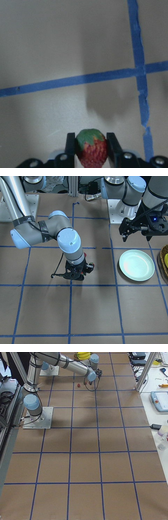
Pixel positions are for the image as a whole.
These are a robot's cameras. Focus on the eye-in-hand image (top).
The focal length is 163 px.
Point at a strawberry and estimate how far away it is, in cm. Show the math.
Location: (91, 150)
Edges: (76, 148), (107, 148)
Apparent size = 107 - 76 = 31 px
Physical size ≈ 2.6 cm
Depth = focal length × physical size / apparent size = 163 × 2.6 / 31 = 13.7 cm
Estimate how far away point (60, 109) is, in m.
0.19
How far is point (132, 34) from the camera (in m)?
0.16
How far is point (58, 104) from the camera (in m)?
0.19
